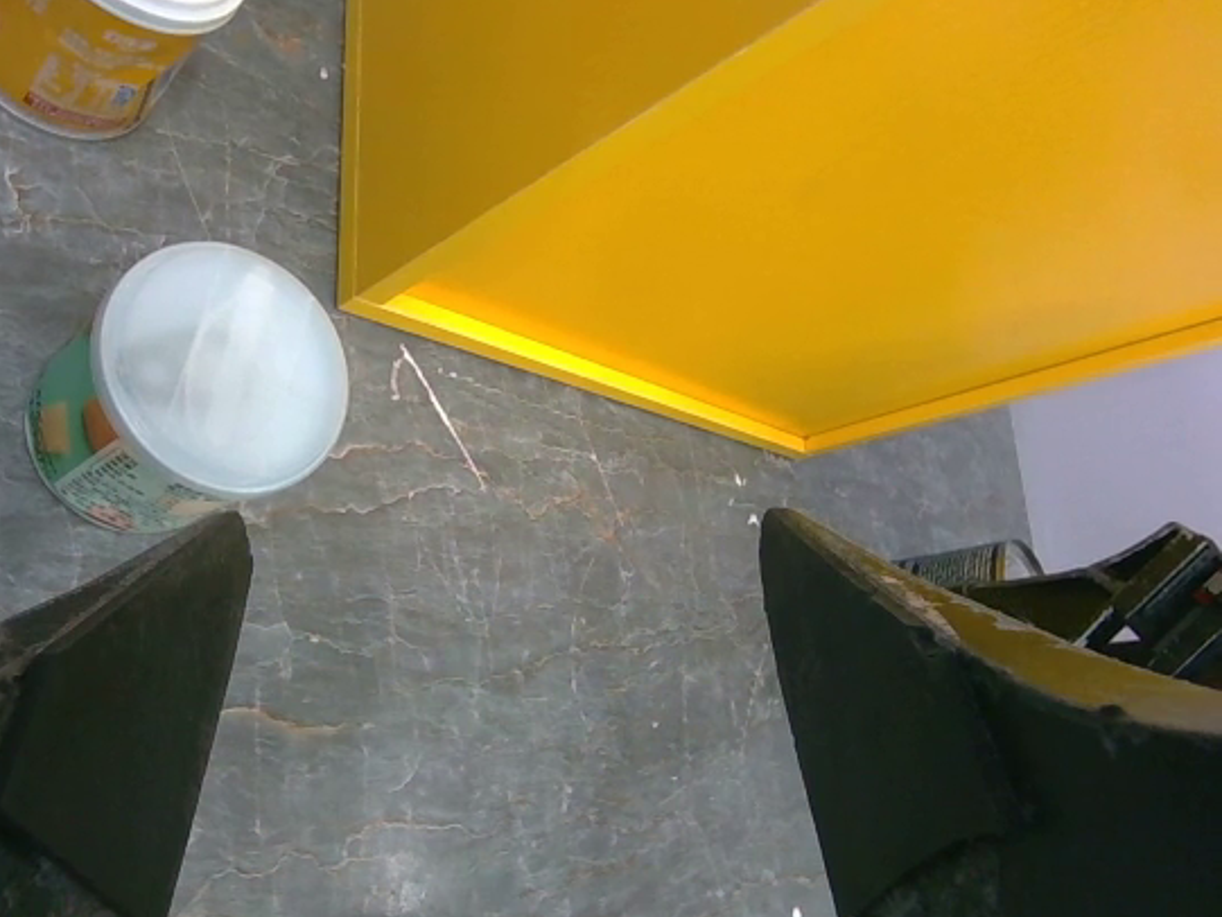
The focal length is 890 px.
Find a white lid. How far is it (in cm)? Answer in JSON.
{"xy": [220, 373], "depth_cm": 22.1}
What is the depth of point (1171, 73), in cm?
24.1
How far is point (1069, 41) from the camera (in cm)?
22.8
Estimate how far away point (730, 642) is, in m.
0.462
